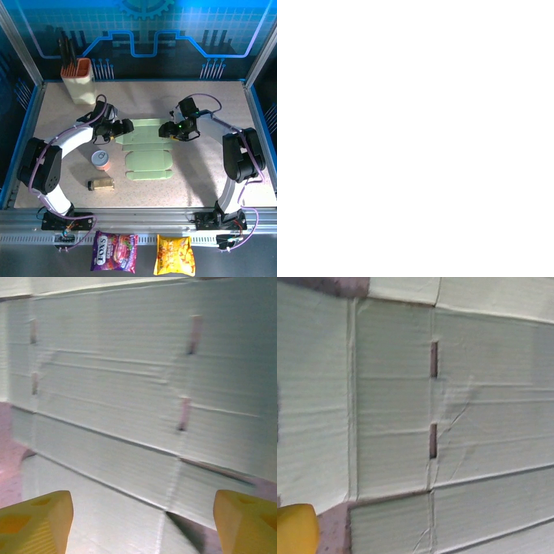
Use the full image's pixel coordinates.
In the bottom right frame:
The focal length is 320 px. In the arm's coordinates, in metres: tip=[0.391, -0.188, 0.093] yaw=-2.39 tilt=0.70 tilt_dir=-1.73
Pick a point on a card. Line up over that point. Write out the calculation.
Card: pixel (469, 424)
Spot straight below the gripper: (369, 465)
Gap right in the image: about 0.061 m
Gap up in the image: about 0.017 m
Image right, in the arm's axes = (cos(yaw), sin(yaw)) = (cos(-2.39), sin(-2.39)) = (-0.731, -0.683)
Image up, in the arm's axes = (-sin(yaw), cos(yaw)) = (0.683, -0.731)
Move = gap right * image right + gap up * image up = 0.061 * (-0.731, -0.683) + 0.017 * (0.683, -0.731) = (-0.033, -0.054) m
Goal = tip + move = (0.391, -0.188) + (-0.033, -0.054) = (0.358, -0.242) m
Distance to move = sqrt((-0.033)^2 + (-0.054)^2) = 0.063 m
Lined up already (within 0.02 m)? 0.063 >= 0.02, so no
